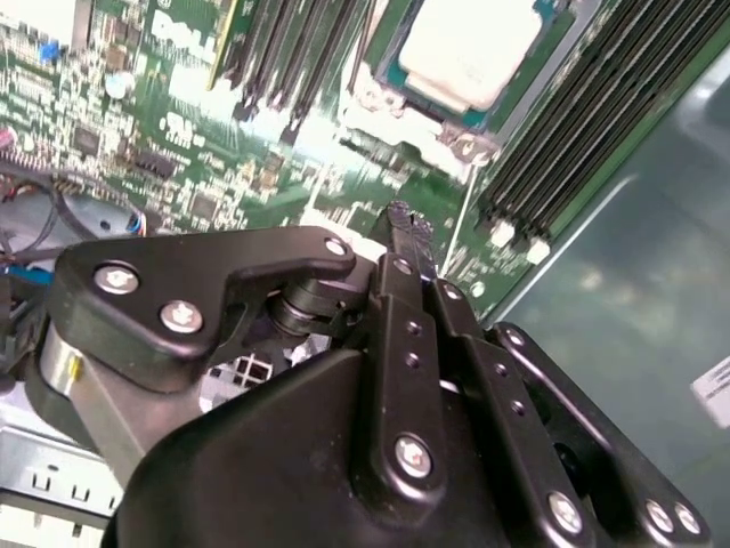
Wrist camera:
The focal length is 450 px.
does the cpu at (468, 46) exceed 10 centimeters in distance from the camera
Reply YES or NO.
Answer: YES.
does the spot at (489, 389) exceed 3.7 centimeters in distance from the camera
Reply YES or NO.
Answer: YES.
does the spot at (297, 192) exceed 10 centimeters in distance from the camera
Reply YES or NO.
Answer: YES.
does the spot at (431, 422) exceed 20 centimeters in distance from the camera
Reply YES or NO.
Answer: NO.
does the spot at (402, 425) exceed 14 centimeters in distance from the camera
Reply YES or NO.
Answer: NO.
does the spot at (718, 247) exceed 30 centimeters in distance from the camera
Reply YES or NO.
Answer: NO.
In this picture, how far from the camera is the spot at (467, 178)? Use cm. Reply in plain English.
Answer: About 20.9 centimeters from the camera.
how far away is the spot at (400, 130) from the camera in this shot
Use cm. Reply in plain English.
Answer: The depth is 19.3 centimeters.
